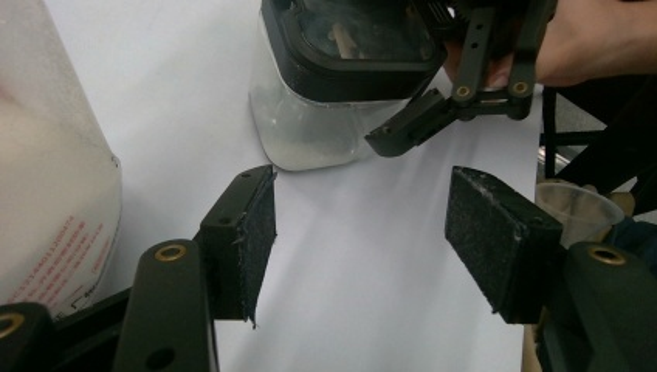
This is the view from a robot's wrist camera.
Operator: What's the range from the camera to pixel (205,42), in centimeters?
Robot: 23.0 cm.
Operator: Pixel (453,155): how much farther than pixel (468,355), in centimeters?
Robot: 6.4 cm.
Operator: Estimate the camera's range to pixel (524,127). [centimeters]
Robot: 28.9 cm.
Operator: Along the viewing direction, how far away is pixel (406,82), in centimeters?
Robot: 16.3 cm.
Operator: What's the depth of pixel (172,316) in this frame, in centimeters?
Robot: 5.2 cm.
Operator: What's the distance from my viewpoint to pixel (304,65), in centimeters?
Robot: 14.1 cm.
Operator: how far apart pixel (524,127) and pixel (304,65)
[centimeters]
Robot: 23.3 cm.
